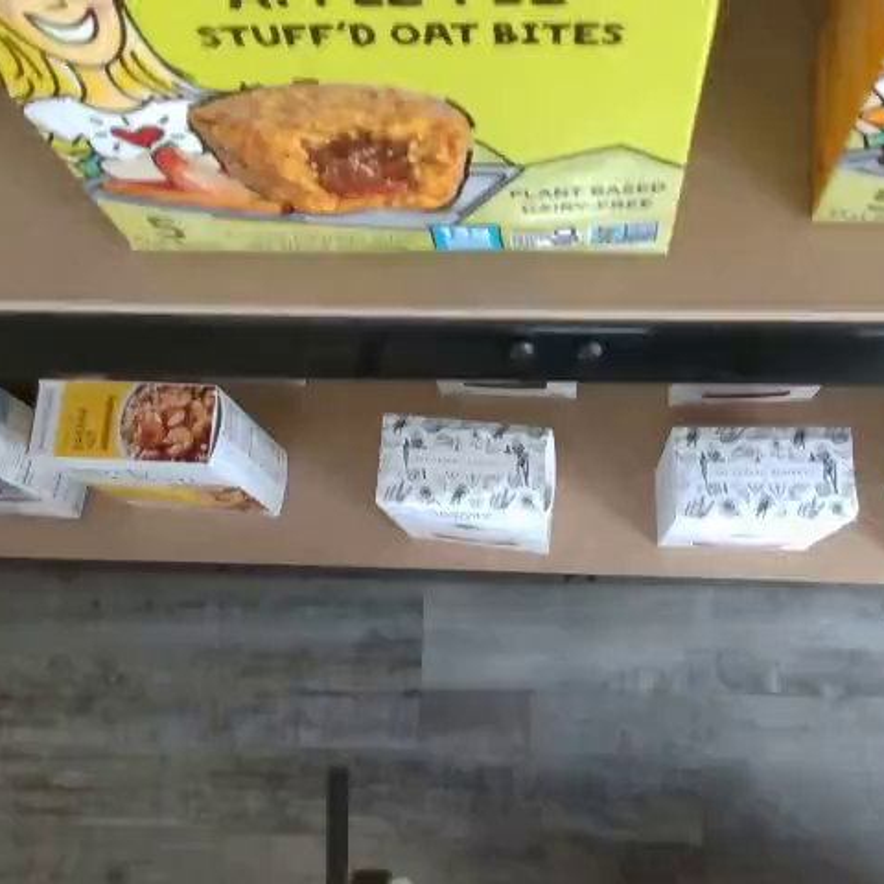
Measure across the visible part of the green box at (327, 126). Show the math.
Physical size ≈ 15.2 cm
Opposite edges: (35, 126), (691, 126)
Size in pixels = 691 - 35 = 656 px
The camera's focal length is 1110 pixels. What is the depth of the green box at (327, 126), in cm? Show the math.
Distance = focal length × physical size / size in pixels = 1110 × 15.2 / 656 = 25.7 cm
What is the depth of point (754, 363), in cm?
34.5
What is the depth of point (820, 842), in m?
0.94
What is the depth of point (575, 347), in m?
0.34
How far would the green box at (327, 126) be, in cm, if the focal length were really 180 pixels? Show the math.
Distance = focal length × physical size / size in pixels = 180 × 15.2 / 656 = 4.2 cm
